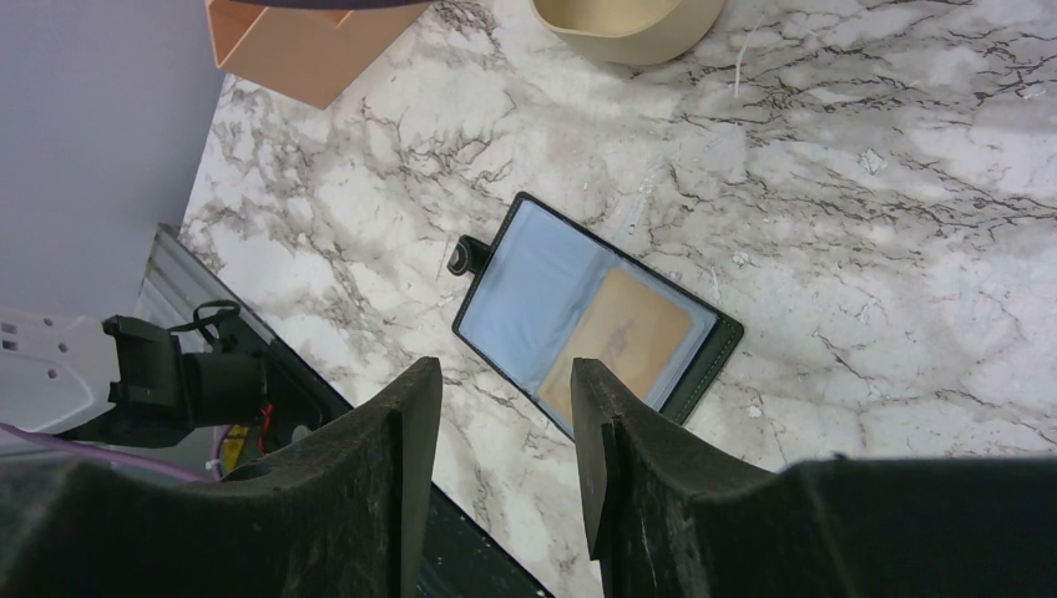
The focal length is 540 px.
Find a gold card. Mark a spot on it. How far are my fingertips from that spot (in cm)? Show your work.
Where the fingertips would meet: at (507, 369), depth ≈ 14.9 cm
Gold card: at (632, 327), depth ≈ 28.2 cm
Forward = object depth - fingertip depth = 28.2 - 14.9 = 13.3 cm
Right of the fingertips ≈ 5.9 cm
Down from the fingertips ≈ -0.6 cm
Total distance = √(forward² + right² + down²) = √(13.3² + 5.9² + (-0.6)²) = 14.6 cm
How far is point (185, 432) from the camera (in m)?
0.411
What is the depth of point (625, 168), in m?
0.302
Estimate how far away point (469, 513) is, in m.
0.347
